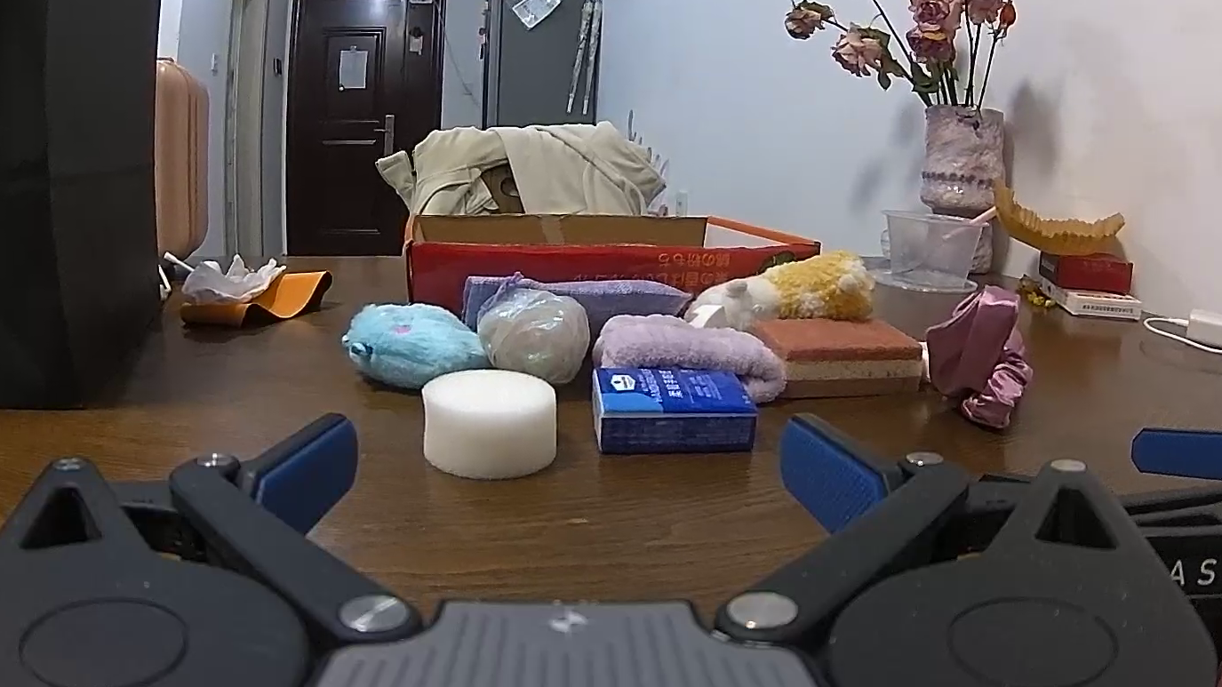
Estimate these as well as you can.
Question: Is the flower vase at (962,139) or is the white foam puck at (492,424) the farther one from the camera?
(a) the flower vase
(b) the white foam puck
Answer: (a) the flower vase

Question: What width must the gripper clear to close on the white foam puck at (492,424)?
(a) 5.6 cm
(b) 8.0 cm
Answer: (a) 5.6 cm

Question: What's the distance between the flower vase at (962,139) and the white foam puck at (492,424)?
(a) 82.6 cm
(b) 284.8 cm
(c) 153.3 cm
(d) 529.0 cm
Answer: (a) 82.6 cm

